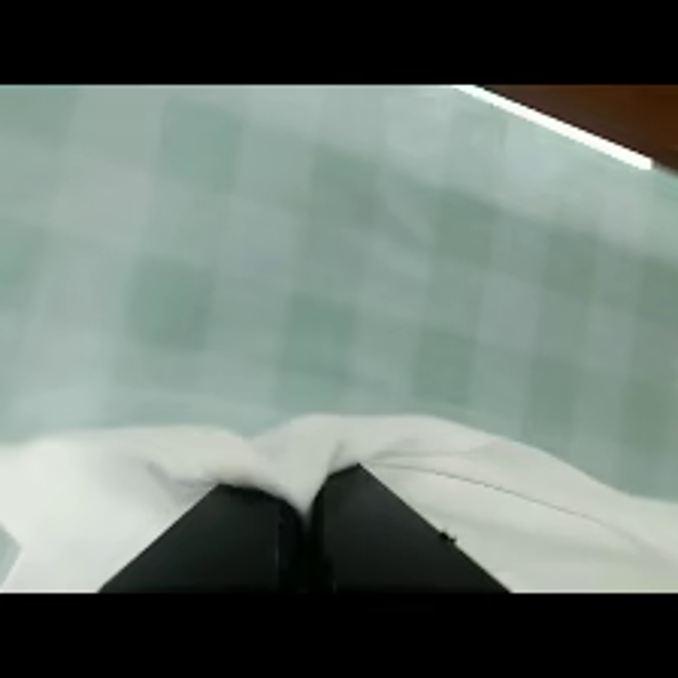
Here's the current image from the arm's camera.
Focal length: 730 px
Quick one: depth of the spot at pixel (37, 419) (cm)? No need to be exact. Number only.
32
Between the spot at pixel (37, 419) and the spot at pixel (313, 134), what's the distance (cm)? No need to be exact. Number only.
19
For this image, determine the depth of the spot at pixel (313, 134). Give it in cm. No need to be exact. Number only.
37
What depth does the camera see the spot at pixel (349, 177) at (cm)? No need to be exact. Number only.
38
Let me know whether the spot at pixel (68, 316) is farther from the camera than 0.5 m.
No
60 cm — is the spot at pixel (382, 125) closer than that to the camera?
Yes
